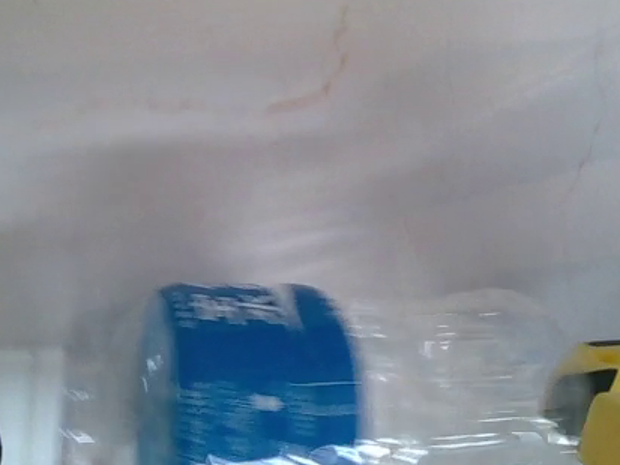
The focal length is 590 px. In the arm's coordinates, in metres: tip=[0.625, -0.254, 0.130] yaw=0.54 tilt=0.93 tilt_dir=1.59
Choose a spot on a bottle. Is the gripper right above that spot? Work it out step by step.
Bottle: pixel (233, 411)
Spot straight below the gripper: (164, 419)
Gap right in the picture ~ 0.014 m
Gap up in the picture ~ 0.001 m
Picture right, in the arm's axes = (cos(yaw), sin(yaw)) = (cos(0.54), sin(0.54)) = (0.858, 0.514)
Picture up, in the arm's axes = (-sin(yaw), cos(yaw)) = (-0.514, 0.858)
Move = gap right * picture right + gap up * picture up = 0.014 * (0.858, 0.514) + 0.001 * (-0.514, 0.858) = (0.011, 0.008) m
Goal = tip + move = (0.625, -0.254) + (0.011, 0.008) = (0.636, -0.246) m
Length of the move = sqrt(0.011**2 + 0.008**2) = 0.014 m
Lined up (within 0.02 m)? 0.014 < 0.02, so yes
